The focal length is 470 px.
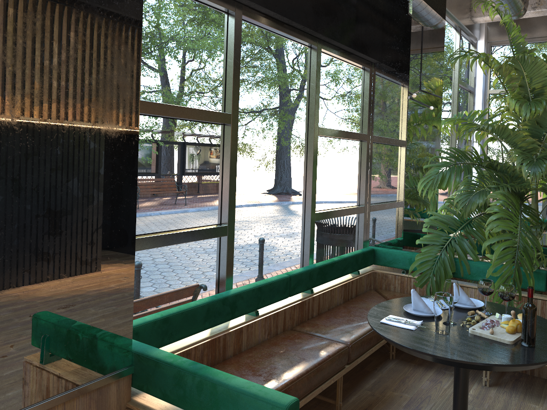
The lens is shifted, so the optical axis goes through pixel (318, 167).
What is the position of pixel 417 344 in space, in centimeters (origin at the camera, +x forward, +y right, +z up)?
(237, 50, -89)

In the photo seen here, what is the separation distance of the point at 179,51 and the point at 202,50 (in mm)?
180

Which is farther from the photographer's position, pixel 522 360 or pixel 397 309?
pixel 397 309

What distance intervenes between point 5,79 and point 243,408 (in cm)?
135

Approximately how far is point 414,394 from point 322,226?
4.79 feet

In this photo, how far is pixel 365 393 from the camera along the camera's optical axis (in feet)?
11.1

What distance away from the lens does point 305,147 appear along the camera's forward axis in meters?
3.79

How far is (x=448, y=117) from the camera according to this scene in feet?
23.0

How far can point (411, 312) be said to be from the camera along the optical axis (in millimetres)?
2874

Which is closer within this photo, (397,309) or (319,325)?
(397,309)

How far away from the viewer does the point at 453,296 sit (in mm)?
2649

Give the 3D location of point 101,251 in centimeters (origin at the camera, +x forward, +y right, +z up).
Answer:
(182, -83, -32)

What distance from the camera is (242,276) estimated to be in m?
3.20

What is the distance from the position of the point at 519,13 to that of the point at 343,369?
4945 mm

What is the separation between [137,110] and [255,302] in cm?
157

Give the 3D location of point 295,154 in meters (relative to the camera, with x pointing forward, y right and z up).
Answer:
(3.68, -0.18, 0.10)

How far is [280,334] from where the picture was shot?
10.5 feet

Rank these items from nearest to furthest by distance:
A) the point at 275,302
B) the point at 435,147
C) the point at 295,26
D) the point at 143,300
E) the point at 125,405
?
the point at 125,405, the point at 143,300, the point at 275,302, the point at 295,26, the point at 435,147

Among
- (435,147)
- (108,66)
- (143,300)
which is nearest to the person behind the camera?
(108,66)

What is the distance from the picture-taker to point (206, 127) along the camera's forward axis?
2.87 meters

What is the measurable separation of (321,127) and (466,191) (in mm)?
1380

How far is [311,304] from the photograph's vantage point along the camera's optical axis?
359cm

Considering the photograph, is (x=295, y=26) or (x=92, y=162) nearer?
(x=92, y=162)
